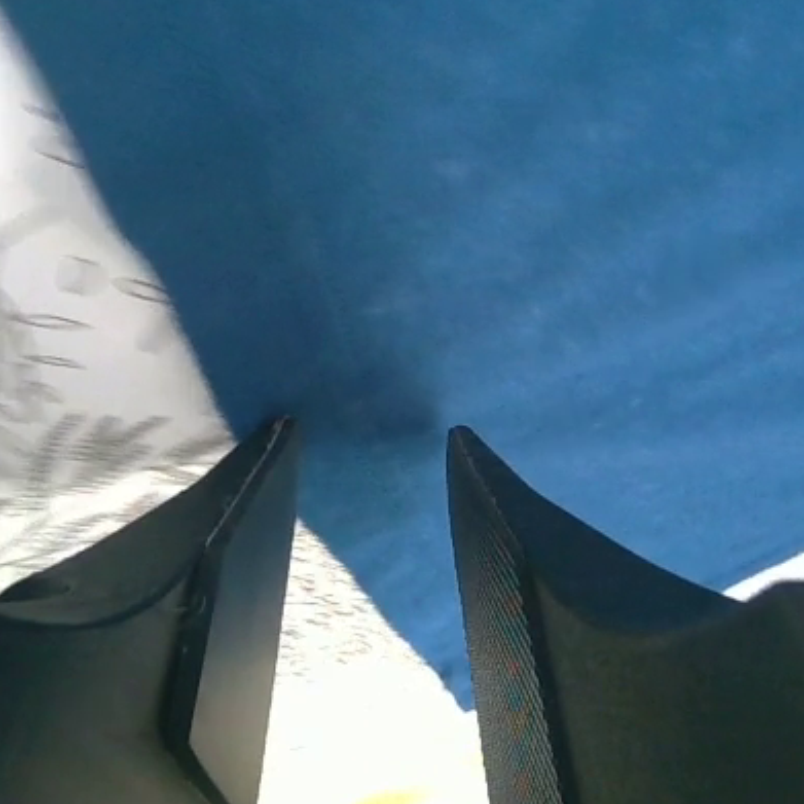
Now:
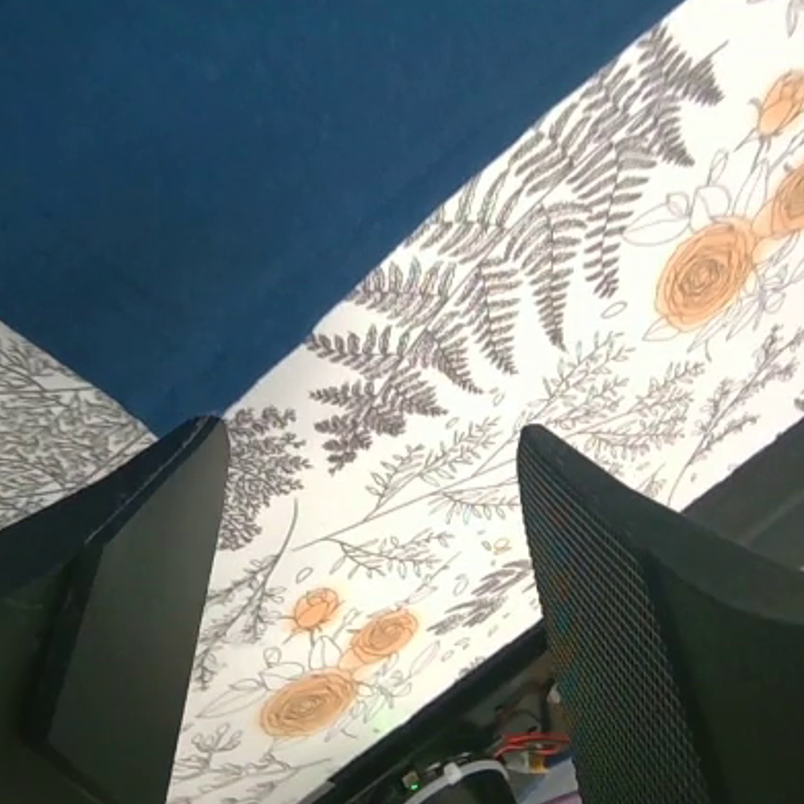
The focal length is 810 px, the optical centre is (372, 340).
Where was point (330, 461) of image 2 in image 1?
hidden
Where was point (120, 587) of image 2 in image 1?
on the gripper
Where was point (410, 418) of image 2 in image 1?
hidden
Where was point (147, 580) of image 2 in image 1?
on the gripper
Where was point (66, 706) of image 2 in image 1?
on the gripper
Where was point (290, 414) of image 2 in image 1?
hidden
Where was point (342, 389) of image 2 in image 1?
hidden
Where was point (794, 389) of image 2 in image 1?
out of view
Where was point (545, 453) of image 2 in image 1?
on the gripper
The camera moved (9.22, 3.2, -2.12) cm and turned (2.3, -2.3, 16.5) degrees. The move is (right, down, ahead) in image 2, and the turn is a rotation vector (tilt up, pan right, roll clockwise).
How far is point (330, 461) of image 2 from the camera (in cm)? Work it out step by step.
Same point in image 1: hidden, so can't triangulate
Depth ≈ 24.3 cm
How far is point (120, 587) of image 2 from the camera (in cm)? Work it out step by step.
Same point in image 1: it moves with the camera, so can't triangulate
Depth ≈ 9.2 cm
